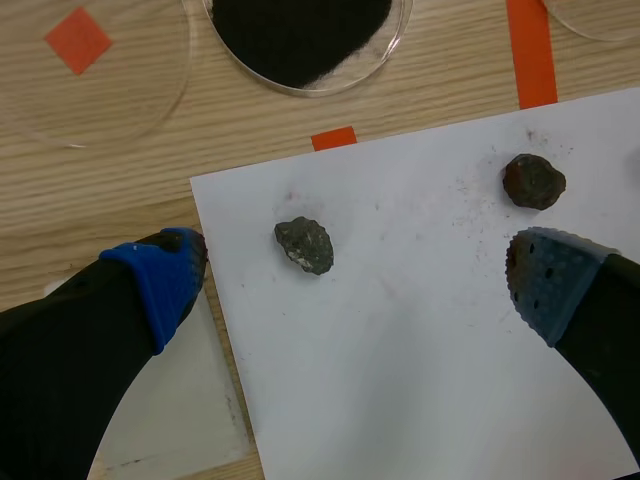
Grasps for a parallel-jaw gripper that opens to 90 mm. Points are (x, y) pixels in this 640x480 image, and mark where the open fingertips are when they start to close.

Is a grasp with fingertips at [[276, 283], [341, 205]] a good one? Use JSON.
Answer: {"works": true}

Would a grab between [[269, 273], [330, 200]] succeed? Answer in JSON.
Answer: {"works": true}

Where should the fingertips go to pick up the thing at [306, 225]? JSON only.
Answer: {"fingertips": [[274, 274], [338, 210]]}

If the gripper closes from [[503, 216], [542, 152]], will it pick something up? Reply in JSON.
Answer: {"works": true}

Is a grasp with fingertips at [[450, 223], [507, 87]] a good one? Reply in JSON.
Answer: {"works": false, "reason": "misses"}

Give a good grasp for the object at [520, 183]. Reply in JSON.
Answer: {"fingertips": [[503, 224], [546, 144]]}

